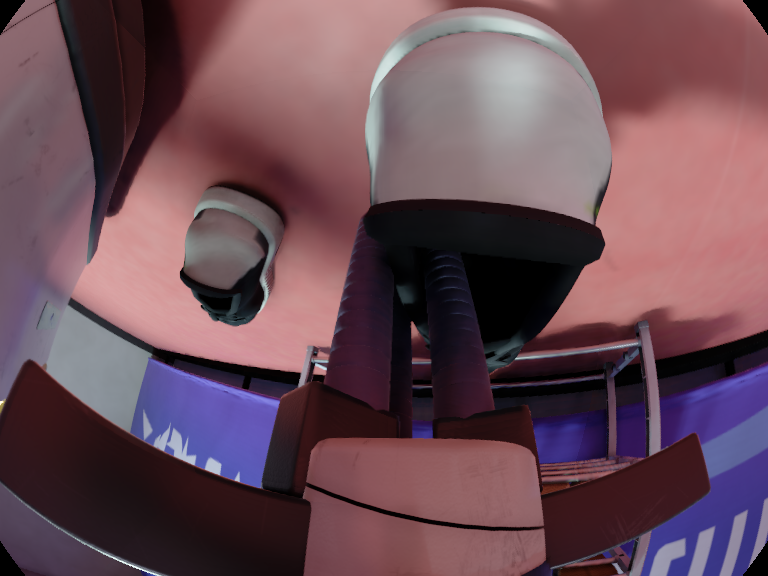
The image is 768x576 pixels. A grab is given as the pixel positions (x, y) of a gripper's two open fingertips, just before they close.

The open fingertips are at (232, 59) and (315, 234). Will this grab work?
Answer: No

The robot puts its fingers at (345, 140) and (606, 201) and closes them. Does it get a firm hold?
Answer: Yes

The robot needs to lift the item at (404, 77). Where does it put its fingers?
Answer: [[310, 152], [650, 172]]

